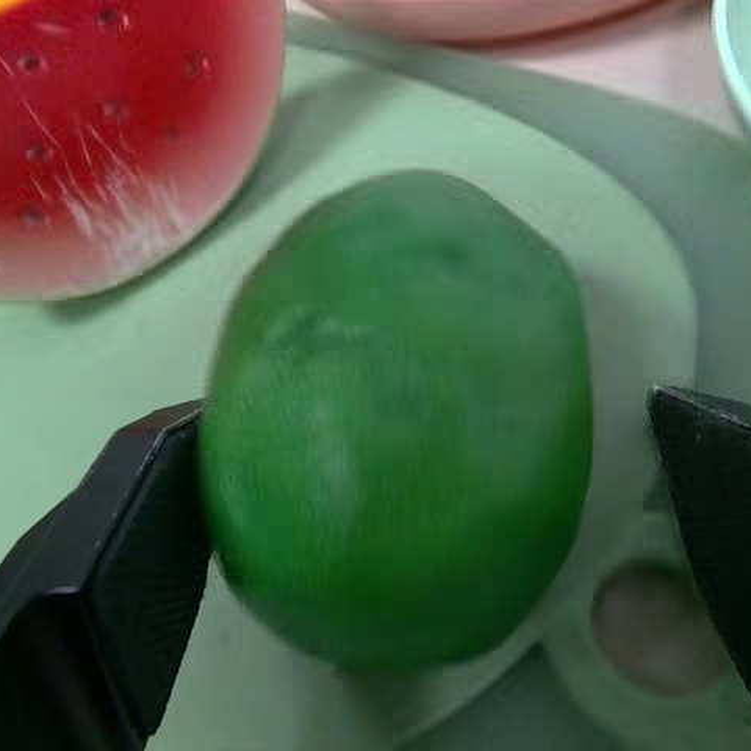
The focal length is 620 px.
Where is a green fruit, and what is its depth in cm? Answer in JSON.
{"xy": [398, 423], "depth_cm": 7.0}
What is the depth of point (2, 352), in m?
0.167
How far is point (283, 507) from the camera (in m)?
0.070
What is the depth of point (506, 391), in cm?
7.5
